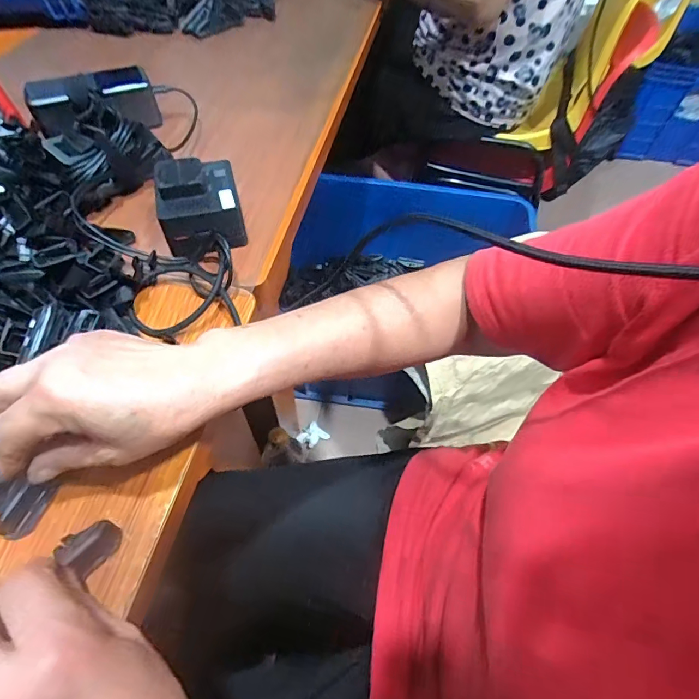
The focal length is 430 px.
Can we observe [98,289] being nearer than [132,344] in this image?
No

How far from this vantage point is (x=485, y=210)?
100.1 cm

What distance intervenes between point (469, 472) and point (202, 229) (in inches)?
13.53

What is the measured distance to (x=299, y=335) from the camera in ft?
0.948

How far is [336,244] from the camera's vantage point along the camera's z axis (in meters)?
1.059

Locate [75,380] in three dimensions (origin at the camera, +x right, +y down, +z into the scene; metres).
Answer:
(-0.141, 0.016, 0.221)

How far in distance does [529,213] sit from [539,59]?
1.002 ft

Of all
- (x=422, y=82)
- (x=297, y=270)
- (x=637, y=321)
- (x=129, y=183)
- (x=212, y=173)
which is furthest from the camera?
(x=297, y=270)

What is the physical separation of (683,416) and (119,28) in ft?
2.955

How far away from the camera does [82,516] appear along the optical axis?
273mm

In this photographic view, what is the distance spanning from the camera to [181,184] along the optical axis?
0.377 m

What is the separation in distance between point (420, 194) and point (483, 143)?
0.529 feet

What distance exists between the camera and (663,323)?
20.8 centimetres

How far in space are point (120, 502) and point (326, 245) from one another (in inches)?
33.93

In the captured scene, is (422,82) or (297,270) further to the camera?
(297,270)

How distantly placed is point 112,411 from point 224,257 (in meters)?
0.172

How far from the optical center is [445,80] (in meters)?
0.843

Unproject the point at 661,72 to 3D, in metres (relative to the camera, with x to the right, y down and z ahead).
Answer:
(1.102, -0.977, 1.521)

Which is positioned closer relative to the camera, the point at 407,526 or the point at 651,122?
the point at 407,526

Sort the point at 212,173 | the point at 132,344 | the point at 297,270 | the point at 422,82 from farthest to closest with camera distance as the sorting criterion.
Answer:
the point at 297,270 > the point at 422,82 > the point at 212,173 > the point at 132,344

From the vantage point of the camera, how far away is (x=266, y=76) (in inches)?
24.53

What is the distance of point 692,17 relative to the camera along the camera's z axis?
1937mm

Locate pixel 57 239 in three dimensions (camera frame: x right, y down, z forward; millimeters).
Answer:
(-246, -93, 364)
